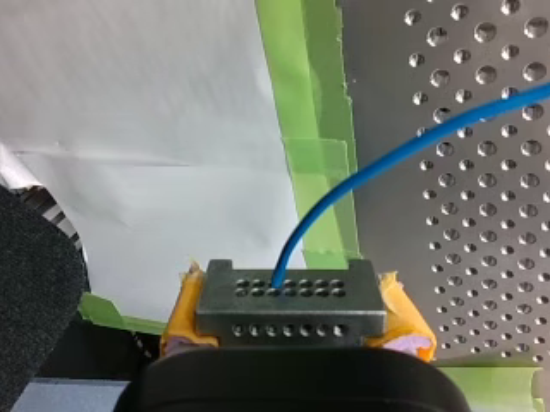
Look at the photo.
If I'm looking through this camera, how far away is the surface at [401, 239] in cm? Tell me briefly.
That's 32.2 cm.
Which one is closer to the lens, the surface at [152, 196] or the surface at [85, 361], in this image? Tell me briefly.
That would be the surface at [152, 196].
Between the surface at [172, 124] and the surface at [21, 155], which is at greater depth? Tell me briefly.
The more distant is the surface at [21, 155].
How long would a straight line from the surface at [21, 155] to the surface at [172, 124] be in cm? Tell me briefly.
About 18.9 cm.
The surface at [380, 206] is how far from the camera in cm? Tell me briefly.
Depth: 31.1 cm.
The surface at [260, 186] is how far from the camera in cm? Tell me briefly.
About 34.0 cm from the camera.
